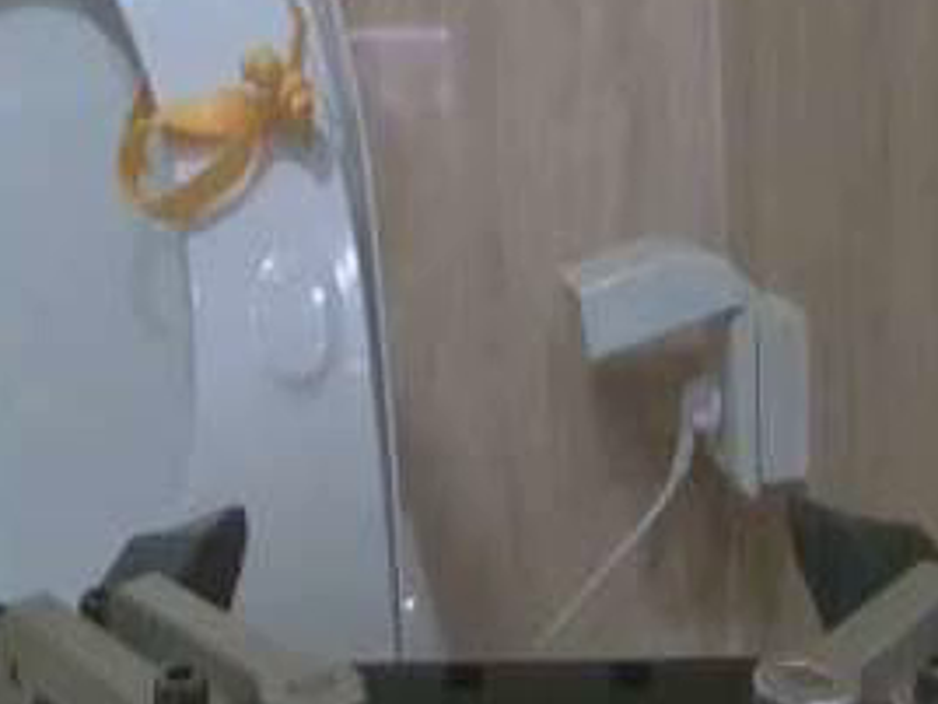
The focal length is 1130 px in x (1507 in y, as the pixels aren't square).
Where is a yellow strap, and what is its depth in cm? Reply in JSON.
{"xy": [232, 120], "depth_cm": 52.4}
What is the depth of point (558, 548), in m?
0.853
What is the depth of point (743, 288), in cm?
74.4
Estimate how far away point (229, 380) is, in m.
0.494
